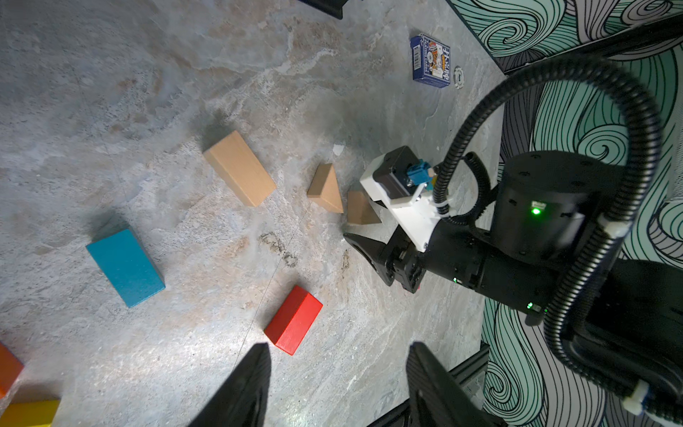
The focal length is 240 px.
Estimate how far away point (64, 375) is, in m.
0.172
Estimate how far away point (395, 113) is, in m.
0.375
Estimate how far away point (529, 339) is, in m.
0.635
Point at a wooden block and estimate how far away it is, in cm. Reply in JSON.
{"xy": [233, 161], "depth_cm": 20.6}
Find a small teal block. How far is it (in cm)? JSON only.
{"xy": [119, 255], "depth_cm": 16.8}
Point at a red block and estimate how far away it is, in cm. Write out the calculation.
Position in the image: (288, 328)
Opposite edges: (278, 310), (308, 330)
Span in the image = √((308 − 278)² + (330 − 310)²) = 36 px
Physical span ≈ 3.8 cm
Depth = focal length × physical span ÷ span in the image = 240 × 3.8 ÷ 36 = 25.3 cm
